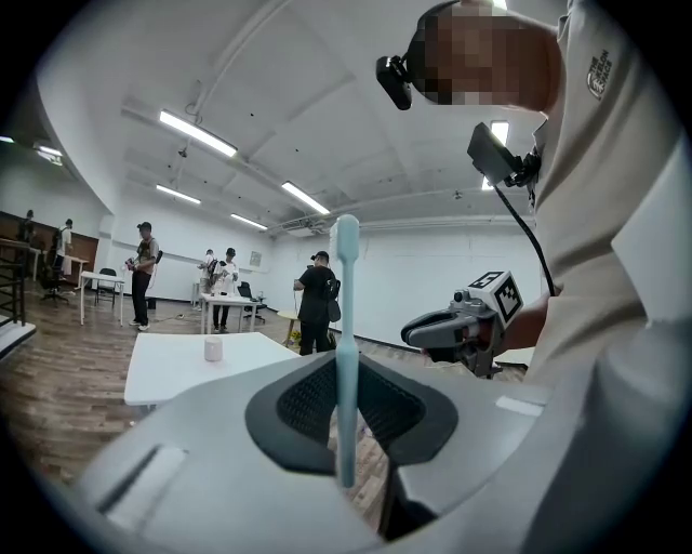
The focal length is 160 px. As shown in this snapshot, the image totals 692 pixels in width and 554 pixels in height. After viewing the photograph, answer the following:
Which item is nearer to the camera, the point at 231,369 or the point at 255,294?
the point at 231,369

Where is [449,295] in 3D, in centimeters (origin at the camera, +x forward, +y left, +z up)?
(312.7, -220.8, -46.2)

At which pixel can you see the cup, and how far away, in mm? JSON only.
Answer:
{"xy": [213, 350], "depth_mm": 568}

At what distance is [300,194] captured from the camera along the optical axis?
2.86 metres

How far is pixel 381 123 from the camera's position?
2072 mm

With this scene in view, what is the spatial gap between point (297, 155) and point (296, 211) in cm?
227.6

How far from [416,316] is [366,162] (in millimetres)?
3495

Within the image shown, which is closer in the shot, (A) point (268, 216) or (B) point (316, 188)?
(B) point (316, 188)

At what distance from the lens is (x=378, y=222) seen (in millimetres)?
3585

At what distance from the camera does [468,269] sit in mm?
2992

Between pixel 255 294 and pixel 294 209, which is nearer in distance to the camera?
pixel 294 209

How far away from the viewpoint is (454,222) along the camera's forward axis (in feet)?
9.36

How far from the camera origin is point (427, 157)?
8.474ft

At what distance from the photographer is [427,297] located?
3.35 m

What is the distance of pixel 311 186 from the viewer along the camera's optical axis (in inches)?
151.87

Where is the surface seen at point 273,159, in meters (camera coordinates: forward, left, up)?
(2.902, 1.563, 2.468)

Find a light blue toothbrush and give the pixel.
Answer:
[347, 324]

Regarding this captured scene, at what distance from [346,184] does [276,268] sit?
168.89 inches

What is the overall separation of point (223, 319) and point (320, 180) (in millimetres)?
3897
